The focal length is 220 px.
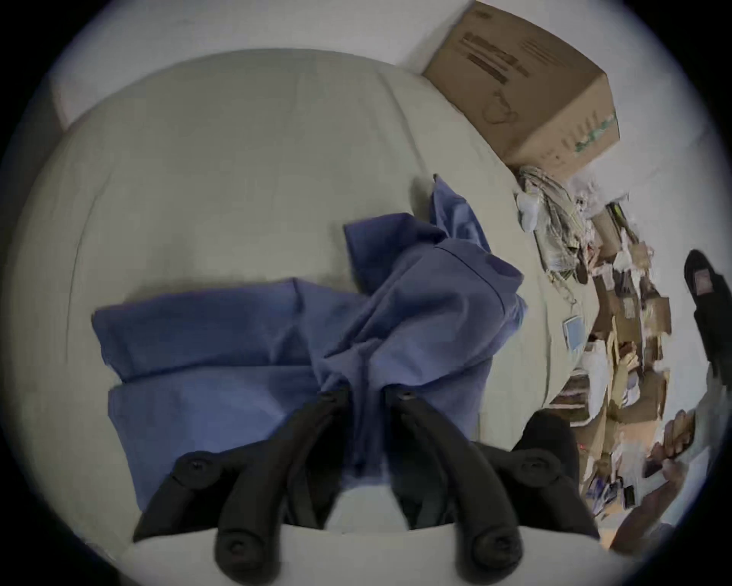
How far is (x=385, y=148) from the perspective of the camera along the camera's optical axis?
278 mm

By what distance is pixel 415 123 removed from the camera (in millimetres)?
346

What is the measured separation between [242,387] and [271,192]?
18.3 centimetres

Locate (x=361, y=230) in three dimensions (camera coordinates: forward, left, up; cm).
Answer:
(20.7, 0.5, 6.2)

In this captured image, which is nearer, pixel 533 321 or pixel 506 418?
pixel 506 418

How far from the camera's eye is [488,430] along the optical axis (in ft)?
0.692

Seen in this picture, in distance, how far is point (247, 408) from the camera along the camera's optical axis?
0.136 metres

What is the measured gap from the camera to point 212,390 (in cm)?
12.9

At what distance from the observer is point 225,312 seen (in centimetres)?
14.8

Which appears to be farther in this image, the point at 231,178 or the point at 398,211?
the point at 398,211

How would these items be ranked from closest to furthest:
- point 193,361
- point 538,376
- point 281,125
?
1. point 193,361
2. point 281,125
3. point 538,376

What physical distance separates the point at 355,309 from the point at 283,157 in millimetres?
197

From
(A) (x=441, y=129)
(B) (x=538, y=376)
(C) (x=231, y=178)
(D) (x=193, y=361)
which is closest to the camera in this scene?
(D) (x=193, y=361)

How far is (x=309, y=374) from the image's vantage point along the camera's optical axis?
0.157m

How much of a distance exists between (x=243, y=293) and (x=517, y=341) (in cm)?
35.2

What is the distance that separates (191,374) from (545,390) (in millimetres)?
499

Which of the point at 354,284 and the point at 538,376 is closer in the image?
the point at 354,284

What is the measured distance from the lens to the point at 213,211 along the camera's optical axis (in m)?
0.165

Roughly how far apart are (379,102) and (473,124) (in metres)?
0.425

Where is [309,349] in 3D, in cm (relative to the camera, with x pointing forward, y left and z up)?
(15.9, 4.3, -4.2)

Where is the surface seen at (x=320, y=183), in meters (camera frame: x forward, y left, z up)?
(0.216, 0.051, 0.122)

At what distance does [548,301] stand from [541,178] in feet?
1.249

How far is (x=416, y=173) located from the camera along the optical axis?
285 millimetres
